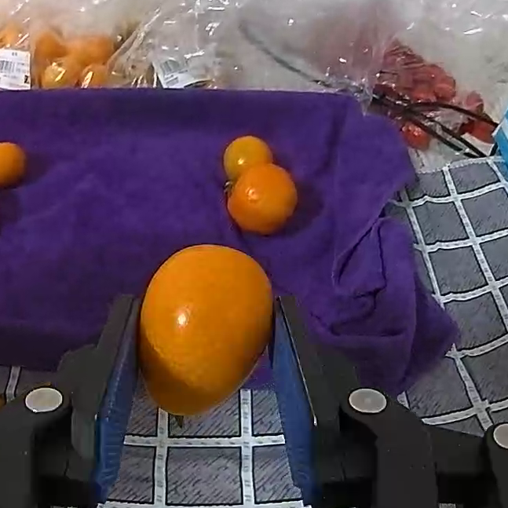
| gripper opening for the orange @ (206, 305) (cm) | 2.9 |
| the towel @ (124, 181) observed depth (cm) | 33.9 |
